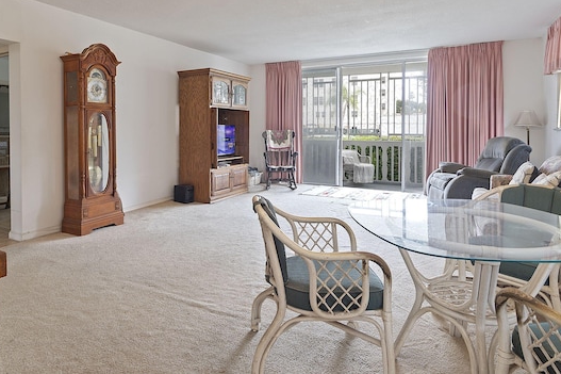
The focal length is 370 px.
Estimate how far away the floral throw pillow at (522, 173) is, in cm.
350.0
